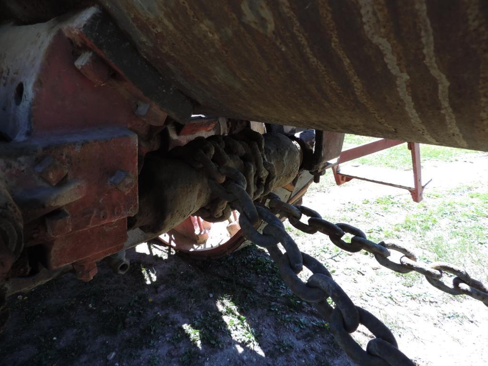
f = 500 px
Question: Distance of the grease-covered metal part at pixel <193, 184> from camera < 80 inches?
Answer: yep

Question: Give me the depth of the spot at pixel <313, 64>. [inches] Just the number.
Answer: 36.4

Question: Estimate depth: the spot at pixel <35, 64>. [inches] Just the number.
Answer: 40.0

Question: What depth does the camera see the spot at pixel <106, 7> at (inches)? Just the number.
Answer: 39.7

